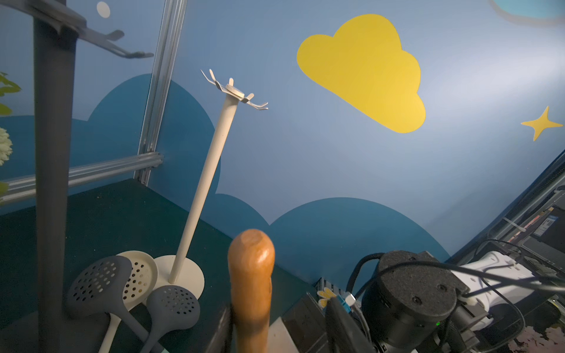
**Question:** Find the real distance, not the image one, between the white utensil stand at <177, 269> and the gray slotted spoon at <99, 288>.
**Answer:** Estimated: 4.9 inches.

